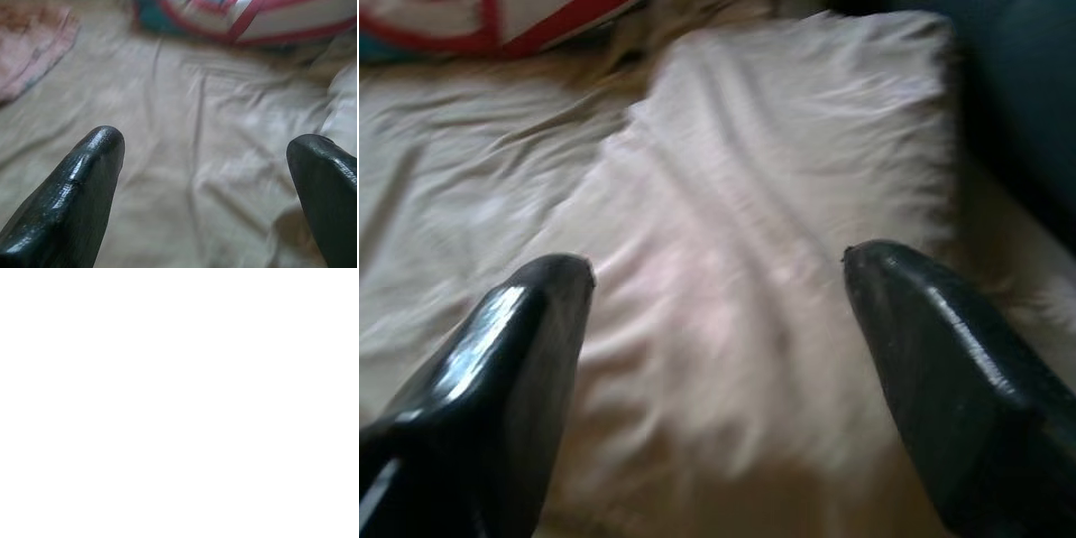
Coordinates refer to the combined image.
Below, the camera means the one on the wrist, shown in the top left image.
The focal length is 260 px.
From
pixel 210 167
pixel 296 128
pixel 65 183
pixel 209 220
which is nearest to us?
pixel 65 183

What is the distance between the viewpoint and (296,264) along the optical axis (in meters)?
0.36

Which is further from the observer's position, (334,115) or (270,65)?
(270,65)

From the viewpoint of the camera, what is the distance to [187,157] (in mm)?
522

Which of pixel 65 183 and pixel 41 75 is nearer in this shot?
pixel 65 183

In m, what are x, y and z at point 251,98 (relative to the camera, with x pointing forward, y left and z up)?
(0.705, -0.205, 0.100)

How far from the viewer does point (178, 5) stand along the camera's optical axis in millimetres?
918

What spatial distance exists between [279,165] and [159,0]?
2.495ft

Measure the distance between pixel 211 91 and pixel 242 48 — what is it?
0.31 metres

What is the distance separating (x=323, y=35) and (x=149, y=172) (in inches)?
27.04

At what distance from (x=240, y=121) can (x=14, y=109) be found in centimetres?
55.8

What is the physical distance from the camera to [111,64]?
821 millimetres

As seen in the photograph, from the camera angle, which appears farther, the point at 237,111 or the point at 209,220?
the point at 237,111

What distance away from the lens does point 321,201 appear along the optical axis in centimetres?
7.8

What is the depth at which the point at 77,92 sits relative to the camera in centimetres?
70.0

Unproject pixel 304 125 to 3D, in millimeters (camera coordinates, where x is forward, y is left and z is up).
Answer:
(614, -313, 21)

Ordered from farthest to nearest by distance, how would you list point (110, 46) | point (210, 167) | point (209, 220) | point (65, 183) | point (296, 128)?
point (110, 46) > point (296, 128) > point (210, 167) > point (209, 220) > point (65, 183)

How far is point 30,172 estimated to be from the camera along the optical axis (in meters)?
0.49

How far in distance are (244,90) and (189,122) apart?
23.2 centimetres

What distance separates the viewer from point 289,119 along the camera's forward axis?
2.075 feet

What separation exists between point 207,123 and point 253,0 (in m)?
0.49

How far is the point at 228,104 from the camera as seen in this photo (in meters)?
0.68

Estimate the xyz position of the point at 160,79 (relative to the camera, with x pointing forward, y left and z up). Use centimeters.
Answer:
(76.1, 5.4, 16.3)
